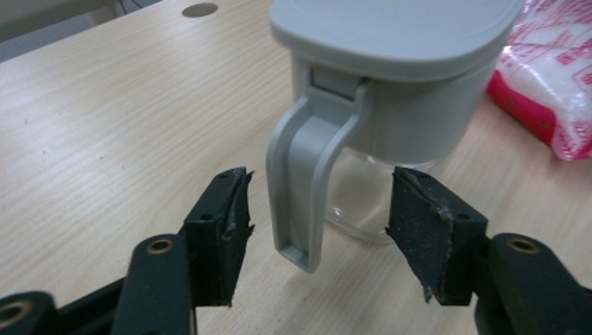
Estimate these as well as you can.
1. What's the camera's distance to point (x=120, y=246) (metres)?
0.177 metres
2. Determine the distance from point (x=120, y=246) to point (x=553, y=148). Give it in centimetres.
26.9 centimetres
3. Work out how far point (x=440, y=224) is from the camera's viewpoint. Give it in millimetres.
76 millimetres
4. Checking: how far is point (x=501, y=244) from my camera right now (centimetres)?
6.6 centimetres
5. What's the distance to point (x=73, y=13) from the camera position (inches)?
57.5 inches
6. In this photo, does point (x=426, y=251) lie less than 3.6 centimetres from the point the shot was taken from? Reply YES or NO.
NO
